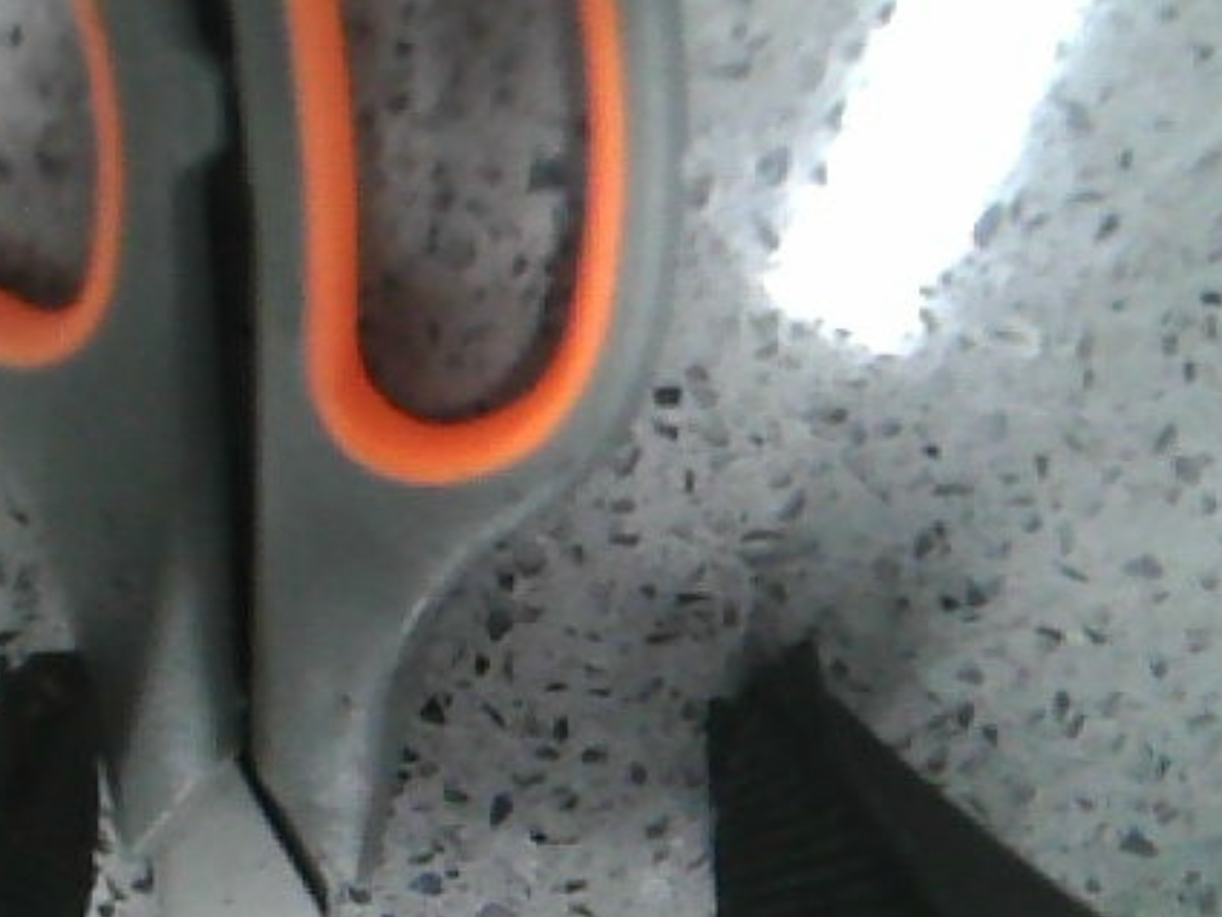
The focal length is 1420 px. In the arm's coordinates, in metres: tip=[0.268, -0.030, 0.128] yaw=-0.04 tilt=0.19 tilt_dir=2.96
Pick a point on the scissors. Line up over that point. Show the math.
Scissors: pixel (243, 667)
Spot straight below the gripper: (436, 698)
Offset right in the image: about -0.015 m
Offset up in the image: about 0.004 m
Image right, in the arm's axes = (cos(yaw), sin(yaw)) = (cos(-0.04), sin(-0.04)) = (0.999, -0.040)
Image up, in the arm's axes = (-sin(yaw), cos(yaw)) = (0.040, 0.999)
Move = offset right * image right + offset up * image up = -0.015 * (0.999, -0.040) + 0.004 * (0.040, 0.999) = (-0.015, 0.005) m
New position = tip + move = (0.268, -0.030) + (-0.015, 0.005) = (0.253, -0.025) m
Length of the move = sqrt((-0.015)^2 + 0.005^2) = 0.016 m
Lined up before the move (within 0.02 m)? 0.016 < 0.02, so yes
